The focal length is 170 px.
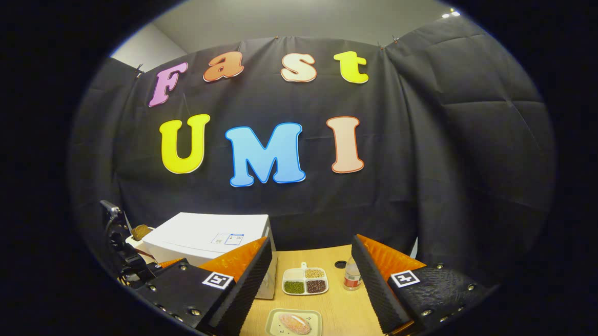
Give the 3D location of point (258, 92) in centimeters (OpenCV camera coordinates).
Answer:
(-20.5, -41.5, 70.2)

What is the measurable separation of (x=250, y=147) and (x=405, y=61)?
0.97m

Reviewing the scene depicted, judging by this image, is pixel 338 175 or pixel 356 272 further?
pixel 338 175

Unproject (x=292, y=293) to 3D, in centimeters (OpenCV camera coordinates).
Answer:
(-3.4, 47.9, 39.5)

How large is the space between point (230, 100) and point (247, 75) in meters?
0.18

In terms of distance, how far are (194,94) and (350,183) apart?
0.96 metres

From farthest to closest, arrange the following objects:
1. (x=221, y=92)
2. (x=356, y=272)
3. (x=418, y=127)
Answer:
1. (x=221, y=92)
2. (x=418, y=127)
3. (x=356, y=272)

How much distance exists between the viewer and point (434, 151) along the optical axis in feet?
1.69

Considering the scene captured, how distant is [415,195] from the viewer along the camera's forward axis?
0.65m

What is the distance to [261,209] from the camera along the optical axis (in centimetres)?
74.4

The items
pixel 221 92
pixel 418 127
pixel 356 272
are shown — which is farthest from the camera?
pixel 221 92

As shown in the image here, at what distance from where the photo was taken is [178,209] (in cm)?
66.1

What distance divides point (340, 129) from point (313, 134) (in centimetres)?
13.7

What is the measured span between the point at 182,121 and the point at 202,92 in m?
0.19

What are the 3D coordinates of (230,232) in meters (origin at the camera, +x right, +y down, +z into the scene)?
(-0.217, 0.226, 0.446)

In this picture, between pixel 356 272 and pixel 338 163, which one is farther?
pixel 338 163

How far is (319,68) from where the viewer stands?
72.2 cm

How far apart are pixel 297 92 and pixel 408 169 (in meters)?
0.70

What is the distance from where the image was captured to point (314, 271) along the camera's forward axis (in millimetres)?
510

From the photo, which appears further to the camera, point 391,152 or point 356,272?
point 391,152

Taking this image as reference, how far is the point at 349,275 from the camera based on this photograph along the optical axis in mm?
365

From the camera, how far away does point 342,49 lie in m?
0.72

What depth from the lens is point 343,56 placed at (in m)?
0.72
